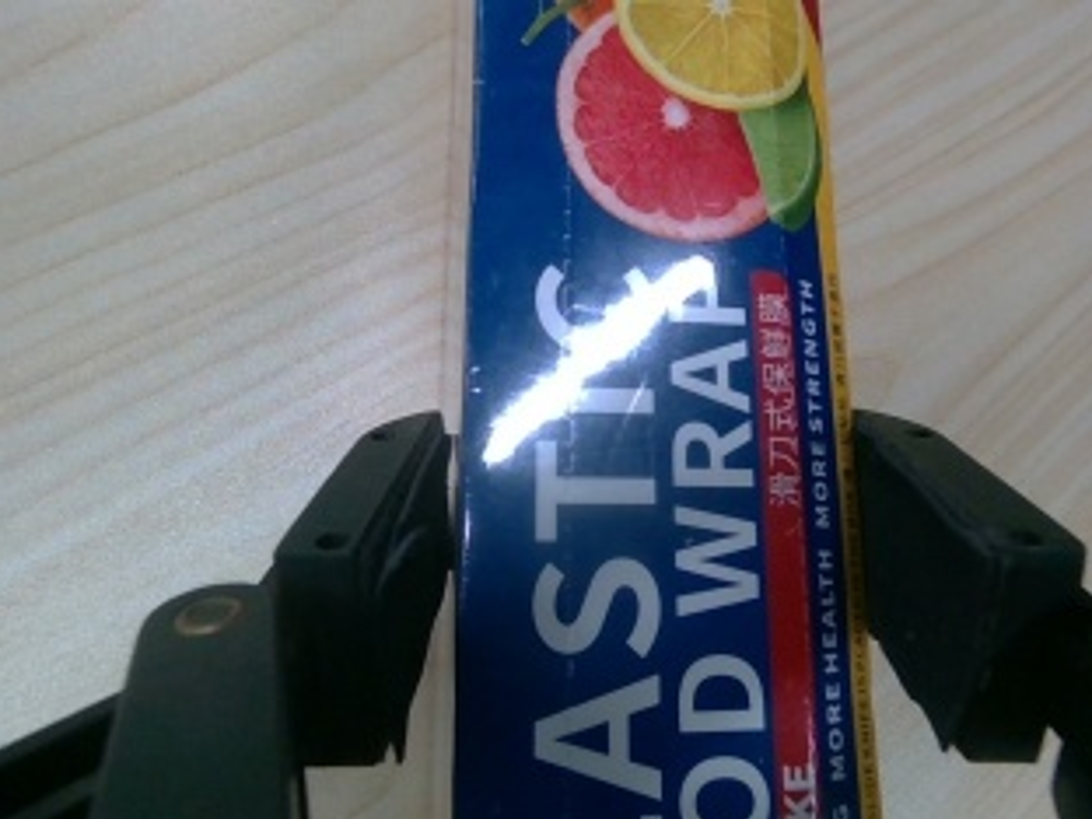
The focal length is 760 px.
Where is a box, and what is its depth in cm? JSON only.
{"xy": [666, 670], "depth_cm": 7.5}
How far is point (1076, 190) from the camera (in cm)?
17.9
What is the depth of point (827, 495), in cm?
8.2
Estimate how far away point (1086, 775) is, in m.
0.063
